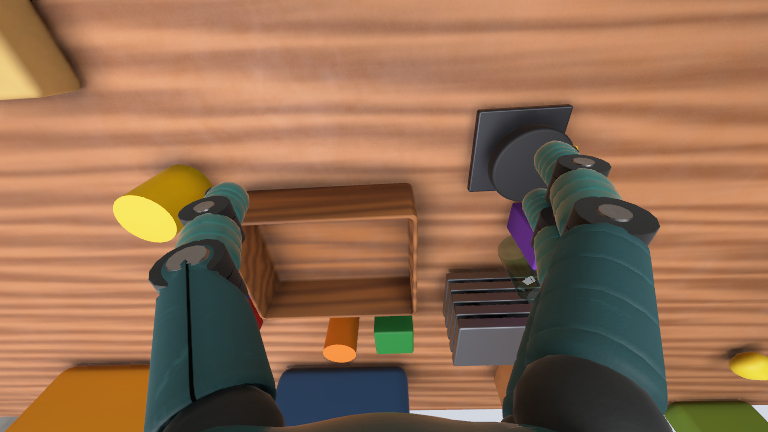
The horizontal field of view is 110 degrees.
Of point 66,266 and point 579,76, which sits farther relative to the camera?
point 66,266

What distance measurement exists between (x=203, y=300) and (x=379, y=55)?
0.325 m

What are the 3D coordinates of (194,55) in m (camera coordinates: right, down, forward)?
(-0.221, -0.187, 0.315)

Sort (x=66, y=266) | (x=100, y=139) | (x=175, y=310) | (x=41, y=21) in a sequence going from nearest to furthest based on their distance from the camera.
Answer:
(x=175, y=310), (x=41, y=21), (x=100, y=139), (x=66, y=266)

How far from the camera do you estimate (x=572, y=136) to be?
36.4 cm

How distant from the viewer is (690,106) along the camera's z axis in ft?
1.120

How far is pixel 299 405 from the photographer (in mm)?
620

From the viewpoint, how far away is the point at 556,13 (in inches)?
11.41

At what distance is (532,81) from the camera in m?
0.327

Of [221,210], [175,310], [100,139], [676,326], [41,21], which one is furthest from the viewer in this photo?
[676,326]

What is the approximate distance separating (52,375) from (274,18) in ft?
3.722

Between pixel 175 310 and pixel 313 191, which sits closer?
pixel 175 310

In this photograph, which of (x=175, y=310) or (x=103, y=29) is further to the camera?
(x=103, y=29)

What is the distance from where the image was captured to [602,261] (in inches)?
2.12

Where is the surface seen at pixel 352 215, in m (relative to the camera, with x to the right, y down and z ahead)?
(-0.039, -0.001, 0.336)

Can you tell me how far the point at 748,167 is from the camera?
1.269 ft

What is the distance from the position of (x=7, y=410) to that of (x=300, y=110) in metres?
1.472

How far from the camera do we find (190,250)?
0.081m

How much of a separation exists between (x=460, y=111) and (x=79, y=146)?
1.730ft

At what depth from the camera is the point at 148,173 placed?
1.314 ft

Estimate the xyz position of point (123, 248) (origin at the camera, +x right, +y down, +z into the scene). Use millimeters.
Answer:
(-468, 58, 484)

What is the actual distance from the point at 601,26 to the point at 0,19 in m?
0.610

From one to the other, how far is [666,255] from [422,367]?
1.859ft
